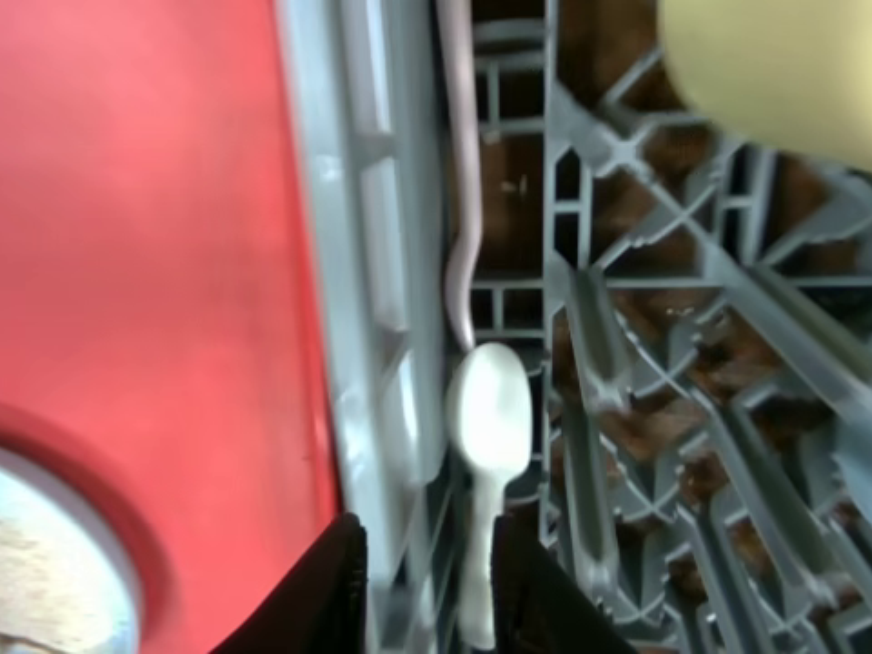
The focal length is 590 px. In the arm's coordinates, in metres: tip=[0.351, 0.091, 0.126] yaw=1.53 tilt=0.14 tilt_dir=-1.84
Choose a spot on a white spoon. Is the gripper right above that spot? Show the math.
White spoon: at (491, 400)
Spot straight below the gripper: (473, 310)
Error right in the picture ≈ 0.007 m
Error up in the picture ≈ -0.024 m
Picture right, in the arm's axes = (cos(yaw), sin(yaw)) = (cos(1.53), sin(1.53)) = (0.041, 0.999)
Picture up, in the arm's axes = (-sin(yaw), cos(yaw)) = (-0.999, 0.041)
Move = error right · picture right + error up · picture up = 0.007 · (0.041, 0.999) + (-0.024) · (-0.999, 0.041) = (0.024, 0.006) m
Target = tip + move = (0.351, 0.091) + (0.024, 0.006) = (0.375, 0.097) m
Length of the move = √(0.024² + 0.006²) = 0.025 m
Lined up (within 0.02 m)? 0.025 ≥ 0.02, so no
